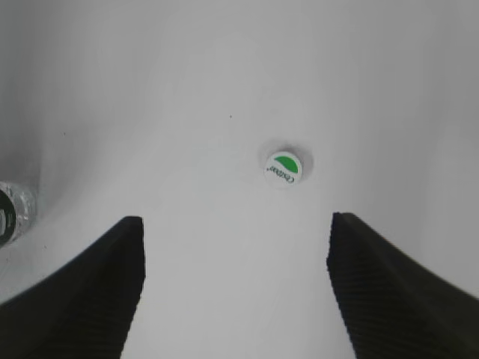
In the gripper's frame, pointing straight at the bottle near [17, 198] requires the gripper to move down.
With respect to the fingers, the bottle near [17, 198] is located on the left.
